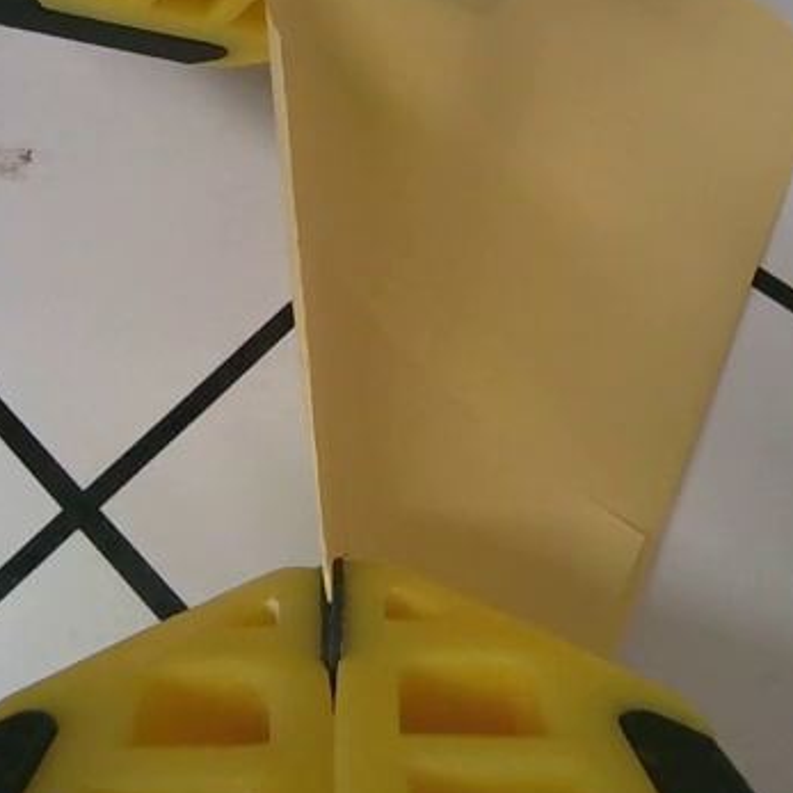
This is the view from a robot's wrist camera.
Image-frame vertical shift to point the gripper at the sheet located at (545, 183)	Up
the sheet located at (545, 183) depth along approach from the jaw tips	73 mm
the sheet located at (545, 183) lateral side relative to the gripper	Right
